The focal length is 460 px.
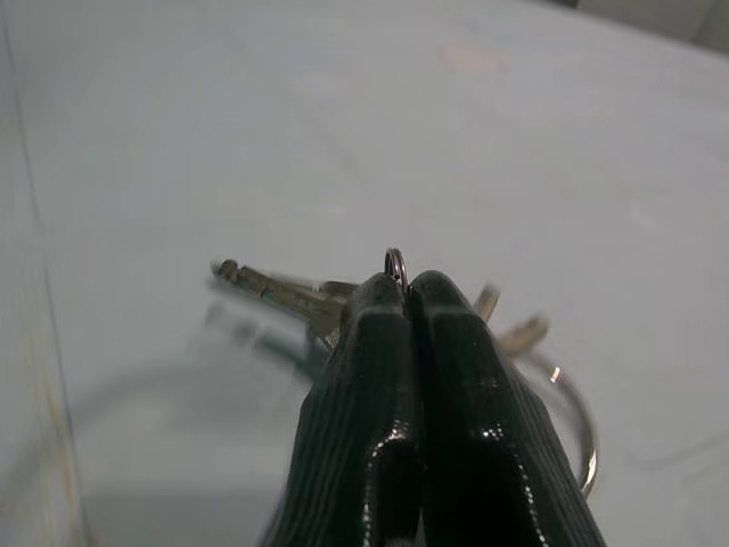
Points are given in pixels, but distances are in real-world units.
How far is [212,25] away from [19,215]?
21.1 cm

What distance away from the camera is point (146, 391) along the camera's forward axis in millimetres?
102

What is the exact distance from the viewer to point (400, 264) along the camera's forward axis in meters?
0.12

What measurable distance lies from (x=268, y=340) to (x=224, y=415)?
0.02 m

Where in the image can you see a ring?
[589,438]

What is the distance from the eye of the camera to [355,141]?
0.21 m

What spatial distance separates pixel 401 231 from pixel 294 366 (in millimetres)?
69

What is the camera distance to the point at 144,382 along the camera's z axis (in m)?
0.10

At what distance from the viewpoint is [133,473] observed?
0.09m

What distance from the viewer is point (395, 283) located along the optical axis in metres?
0.10

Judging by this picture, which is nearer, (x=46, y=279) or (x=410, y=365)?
(x=410, y=365)

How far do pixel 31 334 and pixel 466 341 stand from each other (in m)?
0.10

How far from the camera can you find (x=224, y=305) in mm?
122

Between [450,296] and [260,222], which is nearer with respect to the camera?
[450,296]

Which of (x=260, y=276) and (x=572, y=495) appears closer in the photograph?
(x=572, y=495)

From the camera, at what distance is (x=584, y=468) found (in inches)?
4.18

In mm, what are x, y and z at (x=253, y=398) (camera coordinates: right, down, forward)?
(-25, 30, 106)

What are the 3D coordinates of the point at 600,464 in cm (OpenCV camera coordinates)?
(5.5, 4.5, 10.6)
